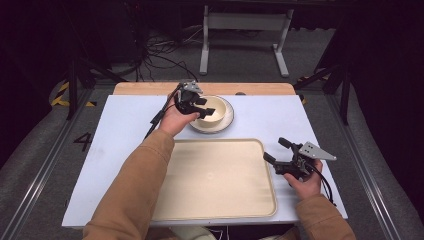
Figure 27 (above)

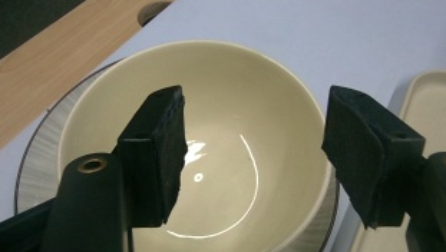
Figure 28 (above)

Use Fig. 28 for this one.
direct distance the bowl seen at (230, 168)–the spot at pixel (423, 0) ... 28.2 centimeters.
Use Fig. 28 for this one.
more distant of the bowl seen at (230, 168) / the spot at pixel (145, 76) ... The bowl seen at (230, 168).
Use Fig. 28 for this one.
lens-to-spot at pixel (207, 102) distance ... 19.7 centimeters.
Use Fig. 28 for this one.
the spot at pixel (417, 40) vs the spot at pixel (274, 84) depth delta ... 11.4 centimeters.
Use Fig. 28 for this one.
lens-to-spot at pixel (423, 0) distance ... 31.6 centimeters.
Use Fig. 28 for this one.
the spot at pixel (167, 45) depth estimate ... 17.0 centimeters.
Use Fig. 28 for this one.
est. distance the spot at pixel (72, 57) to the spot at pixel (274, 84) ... 21.3 centimeters.
